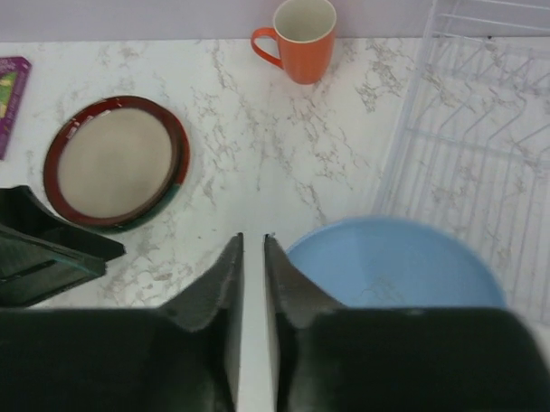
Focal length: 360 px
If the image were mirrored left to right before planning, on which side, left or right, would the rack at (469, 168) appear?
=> left
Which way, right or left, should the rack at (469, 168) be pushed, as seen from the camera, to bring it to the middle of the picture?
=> left
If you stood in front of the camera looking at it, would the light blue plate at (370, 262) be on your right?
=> no
